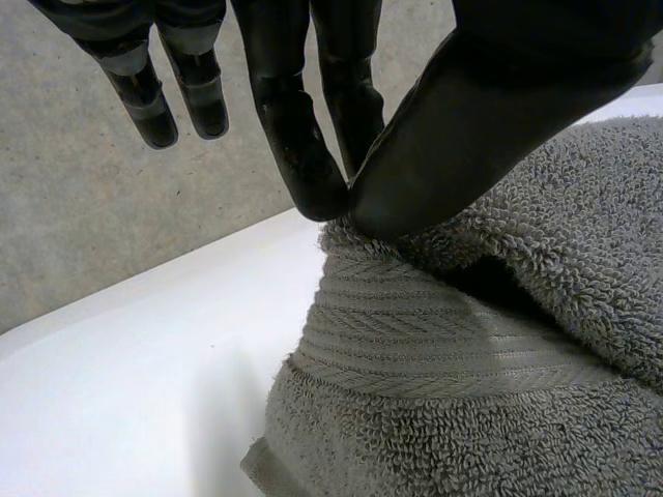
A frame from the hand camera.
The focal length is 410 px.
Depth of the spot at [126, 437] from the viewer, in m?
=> 0.303 metres, roughly.
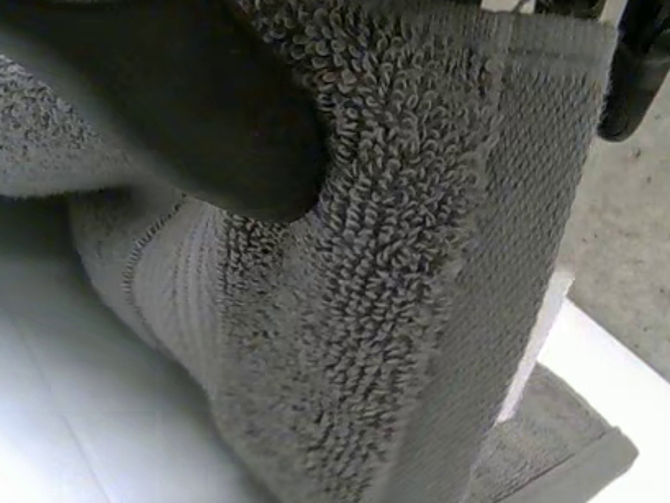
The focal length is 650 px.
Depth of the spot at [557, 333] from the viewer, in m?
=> 0.560 metres, roughly.
